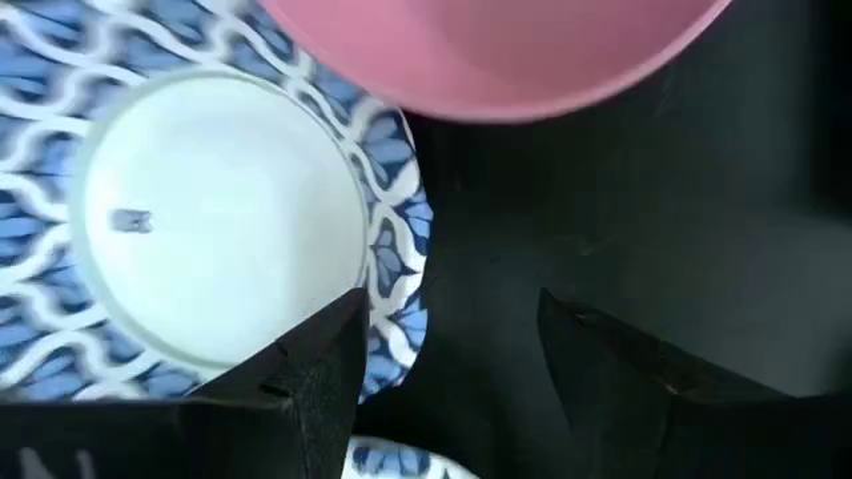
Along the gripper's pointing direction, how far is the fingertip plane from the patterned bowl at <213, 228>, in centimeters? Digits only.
8.4

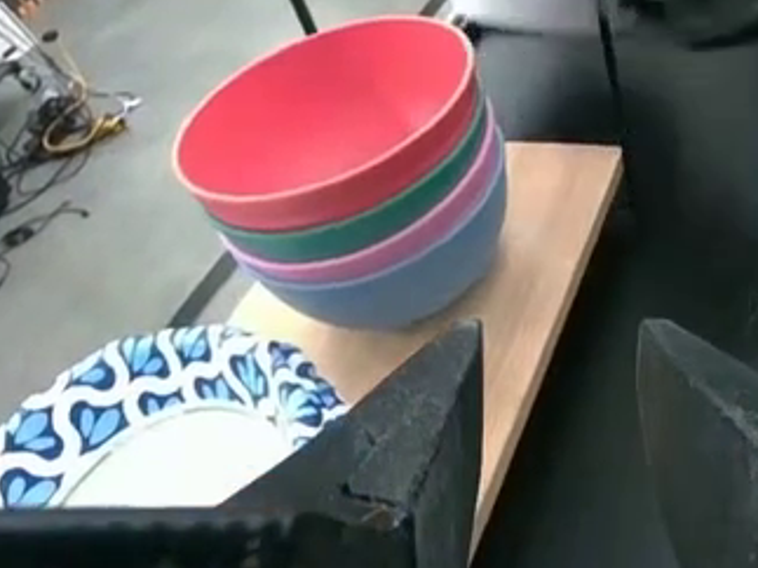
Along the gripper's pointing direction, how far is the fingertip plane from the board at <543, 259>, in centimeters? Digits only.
29.0

